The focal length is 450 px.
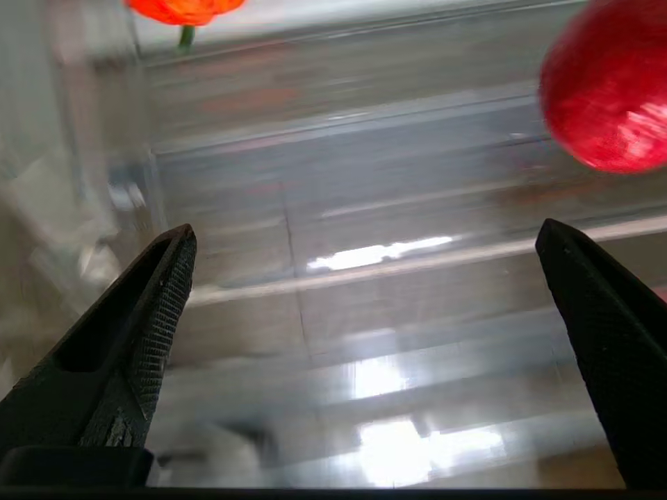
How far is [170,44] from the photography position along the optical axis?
0.974 feet

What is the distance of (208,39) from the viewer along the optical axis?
0.30 metres

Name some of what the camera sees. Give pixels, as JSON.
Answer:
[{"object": "fridge drawer", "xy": [370, 278]}]

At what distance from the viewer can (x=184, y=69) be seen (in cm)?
29.8

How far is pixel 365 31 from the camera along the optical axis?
11.76 inches

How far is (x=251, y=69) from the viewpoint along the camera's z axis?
30.1cm

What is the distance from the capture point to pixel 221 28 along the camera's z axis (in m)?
0.30
